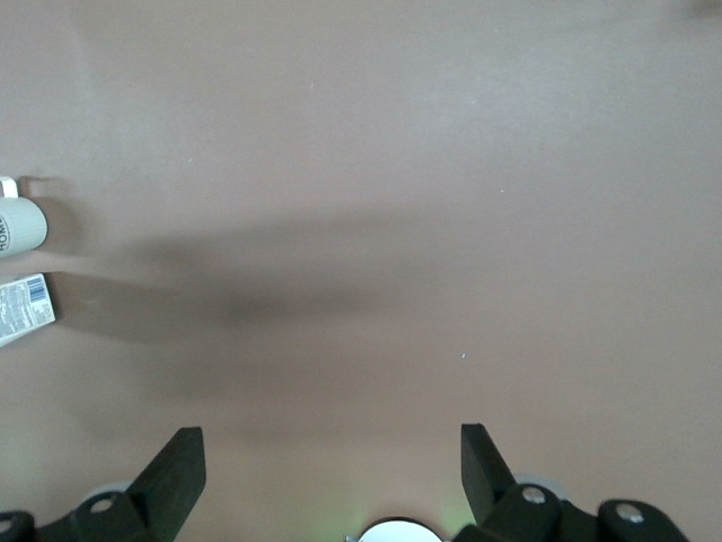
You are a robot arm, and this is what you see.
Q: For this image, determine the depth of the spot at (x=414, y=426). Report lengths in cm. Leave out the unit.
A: 64.1
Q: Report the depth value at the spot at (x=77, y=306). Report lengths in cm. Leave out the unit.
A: 65.9
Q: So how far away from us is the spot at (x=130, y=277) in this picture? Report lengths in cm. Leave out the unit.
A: 63.6
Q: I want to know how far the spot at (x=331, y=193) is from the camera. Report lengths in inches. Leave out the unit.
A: 22.3
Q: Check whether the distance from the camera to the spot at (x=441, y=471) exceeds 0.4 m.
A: yep
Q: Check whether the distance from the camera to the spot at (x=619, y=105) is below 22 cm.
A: nope
